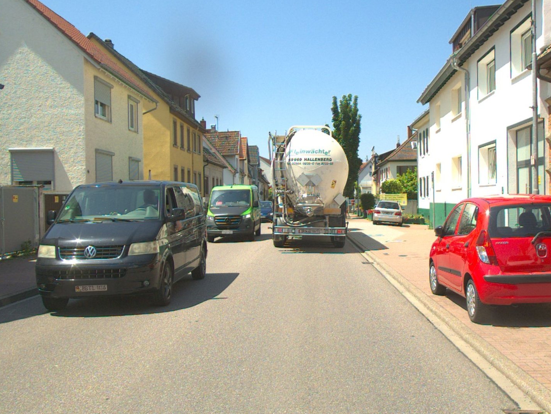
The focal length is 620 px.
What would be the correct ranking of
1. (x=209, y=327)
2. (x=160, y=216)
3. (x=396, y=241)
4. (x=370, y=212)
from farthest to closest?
1. (x=370, y=212)
2. (x=396, y=241)
3. (x=160, y=216)
4. (x=209, y=327)

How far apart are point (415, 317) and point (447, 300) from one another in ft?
4.73

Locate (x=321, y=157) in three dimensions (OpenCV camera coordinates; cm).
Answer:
(143, -145, 1919)

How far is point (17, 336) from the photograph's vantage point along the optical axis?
7.89m

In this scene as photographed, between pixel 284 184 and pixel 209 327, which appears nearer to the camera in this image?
pixel 209 327

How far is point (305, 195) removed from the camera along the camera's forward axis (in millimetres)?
19829

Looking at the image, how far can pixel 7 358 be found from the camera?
6713 mm

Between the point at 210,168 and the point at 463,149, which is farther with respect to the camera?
the point at 210,168

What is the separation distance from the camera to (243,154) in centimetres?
7894

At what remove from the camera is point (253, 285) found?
12.0 m

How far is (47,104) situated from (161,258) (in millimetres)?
16453

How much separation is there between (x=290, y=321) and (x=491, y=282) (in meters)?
2.62

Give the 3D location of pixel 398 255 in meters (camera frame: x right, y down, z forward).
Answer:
(3.53, 1.31, 17.69)

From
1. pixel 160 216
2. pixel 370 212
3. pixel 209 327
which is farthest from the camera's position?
pixel 370 212

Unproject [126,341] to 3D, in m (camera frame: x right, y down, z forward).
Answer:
(-1.68, 1.44, 7.15)

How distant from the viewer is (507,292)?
7.33m

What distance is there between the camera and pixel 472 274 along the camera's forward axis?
7958 mm

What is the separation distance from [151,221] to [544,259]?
5910mm

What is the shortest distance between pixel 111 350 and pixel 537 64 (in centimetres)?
1145

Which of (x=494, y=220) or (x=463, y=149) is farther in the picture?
(x=463, y=149)

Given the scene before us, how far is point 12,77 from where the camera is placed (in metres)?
24.0

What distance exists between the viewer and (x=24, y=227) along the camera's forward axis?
1909 cm

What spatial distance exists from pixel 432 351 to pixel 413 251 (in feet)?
40.1
